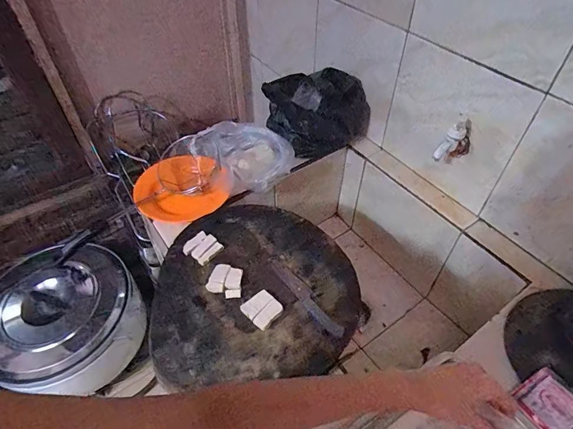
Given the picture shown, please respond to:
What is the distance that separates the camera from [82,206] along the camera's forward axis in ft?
4.288

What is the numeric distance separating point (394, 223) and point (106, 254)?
0.958 m

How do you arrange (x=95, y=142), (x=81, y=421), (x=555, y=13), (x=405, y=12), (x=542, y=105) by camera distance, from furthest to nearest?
(x=95, y=142), (x=405, y=12), (x=542, y=105), (x=555, y=13), (x=81, y=421)

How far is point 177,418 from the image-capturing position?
1.075 feet

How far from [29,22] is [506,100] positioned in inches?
40.19

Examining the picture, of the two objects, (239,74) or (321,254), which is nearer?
(321,254)

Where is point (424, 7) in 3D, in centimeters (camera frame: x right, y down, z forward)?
(26.5, -39.6, 72.5)

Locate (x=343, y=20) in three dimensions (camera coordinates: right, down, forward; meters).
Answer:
(0.141, -0.479, 0.936)

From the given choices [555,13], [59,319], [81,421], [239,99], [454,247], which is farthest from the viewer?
[239,99]

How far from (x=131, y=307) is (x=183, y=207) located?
52.1 cm

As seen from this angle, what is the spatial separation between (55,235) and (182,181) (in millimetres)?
736

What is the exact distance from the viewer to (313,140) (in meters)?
0.925

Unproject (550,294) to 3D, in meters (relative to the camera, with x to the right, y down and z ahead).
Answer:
(0.446, 0.135, 0.638)

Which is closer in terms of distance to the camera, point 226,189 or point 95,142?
point 226,189

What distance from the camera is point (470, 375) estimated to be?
40.4 centimetres

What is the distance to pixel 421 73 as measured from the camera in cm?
79.1

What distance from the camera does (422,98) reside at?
812 millimetres

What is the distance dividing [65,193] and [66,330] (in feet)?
1.485

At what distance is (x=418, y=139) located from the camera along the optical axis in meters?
0.860

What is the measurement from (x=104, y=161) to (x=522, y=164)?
4.076 feet

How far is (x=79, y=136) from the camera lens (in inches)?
50.46

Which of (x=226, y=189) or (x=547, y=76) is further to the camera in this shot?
(x=226, y=189)

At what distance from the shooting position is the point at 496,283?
82.1 centimetres
